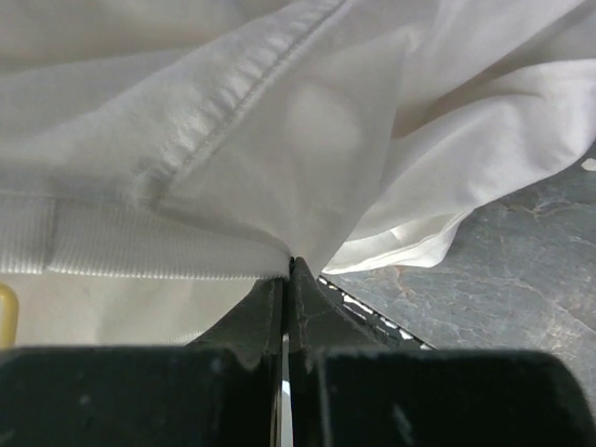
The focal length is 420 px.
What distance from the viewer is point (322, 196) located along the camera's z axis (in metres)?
0.19

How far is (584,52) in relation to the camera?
212 mm

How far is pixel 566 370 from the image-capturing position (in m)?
0.03

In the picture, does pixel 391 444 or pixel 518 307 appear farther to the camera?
pixel 518 307

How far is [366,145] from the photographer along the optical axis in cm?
20.4

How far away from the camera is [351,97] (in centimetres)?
20.0

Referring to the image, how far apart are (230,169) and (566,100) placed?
0.564 feet

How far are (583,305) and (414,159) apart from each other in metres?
0.13

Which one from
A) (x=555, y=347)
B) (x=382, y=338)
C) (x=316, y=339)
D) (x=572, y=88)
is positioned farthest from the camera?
(x=382, y=338)

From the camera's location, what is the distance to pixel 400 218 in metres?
0.24

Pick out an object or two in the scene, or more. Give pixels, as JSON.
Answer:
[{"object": "ribbed neck band", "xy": [141, 250]}, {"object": "yellow hanger", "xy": [10, 318]}]

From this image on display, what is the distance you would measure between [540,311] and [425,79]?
152 millimetres

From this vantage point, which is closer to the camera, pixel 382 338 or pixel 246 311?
pixel 246 311

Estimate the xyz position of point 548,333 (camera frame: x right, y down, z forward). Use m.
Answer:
(0.150, 0.066, 0.252)

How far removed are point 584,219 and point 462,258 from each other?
0.230 feet

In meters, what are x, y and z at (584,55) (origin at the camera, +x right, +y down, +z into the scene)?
(0.144, -0.084, 0.212)

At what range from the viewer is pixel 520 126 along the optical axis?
0.22m

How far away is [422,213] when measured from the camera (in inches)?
9.45
